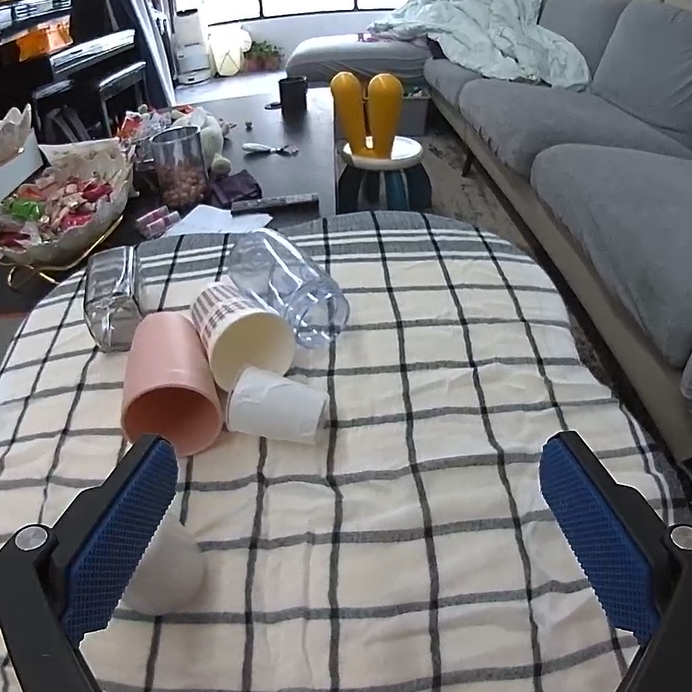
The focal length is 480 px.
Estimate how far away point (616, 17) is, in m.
1.52
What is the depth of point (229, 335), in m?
0.34
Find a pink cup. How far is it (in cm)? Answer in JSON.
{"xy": [168, 383], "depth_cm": 28.9}
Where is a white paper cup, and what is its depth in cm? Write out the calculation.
Pixel: (267, 403)
Edges: (229, 395), (324, 419)
Span in the image = sqrt((324 - 229)**2 + (419 - 395)**2) = 98 px
Actual span ~ 6.6 cm
Distance from the camera = focal length * actual span / span in the image = 480 * 6.6 / 98 = 32.3 cm
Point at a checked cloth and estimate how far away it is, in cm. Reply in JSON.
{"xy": [396, 610], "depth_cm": 23.4}
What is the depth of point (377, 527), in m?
0.28
